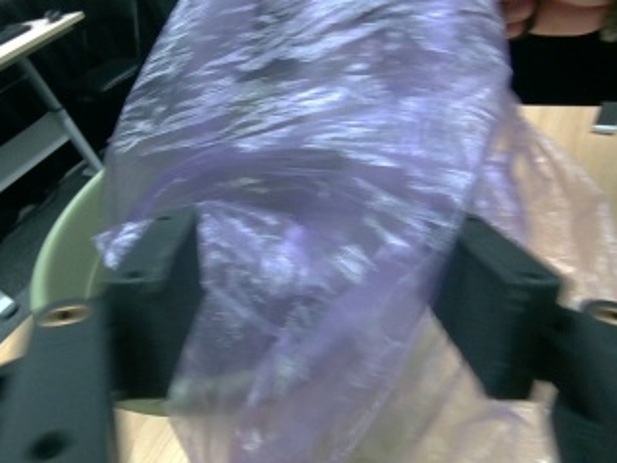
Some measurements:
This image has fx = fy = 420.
Of pixel (18, 70) and pixel (78, 228), the camera is closer to pixel (78, 228).
From the viewpoint of this photo, pixel (39, 180) is 2.02m away.
The z-distance from the camera to pixel (41, 257) is 0.20m.
Judging by eye, pixel (93, 141) is 2.12m from the camera.
The z-distance from the camera to pixel (64, 168) is 2.11m.
The depth of pixel (41, 101) is 1.88m.
